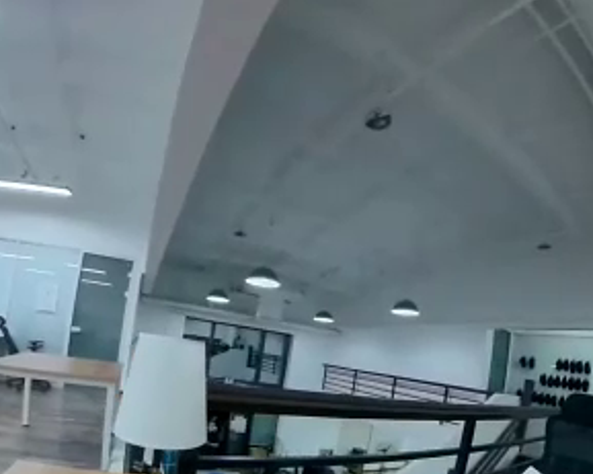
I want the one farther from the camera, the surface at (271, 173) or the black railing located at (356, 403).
The surface at (271, 173)
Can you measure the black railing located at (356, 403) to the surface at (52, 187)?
Approx. 436 centimeters
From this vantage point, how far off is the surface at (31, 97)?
Approx. 289 centimeters
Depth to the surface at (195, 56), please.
Approx. 111 centimeters
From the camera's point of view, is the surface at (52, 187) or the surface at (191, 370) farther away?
The surface at (52, 187)
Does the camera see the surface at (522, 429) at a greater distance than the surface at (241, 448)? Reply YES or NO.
NO
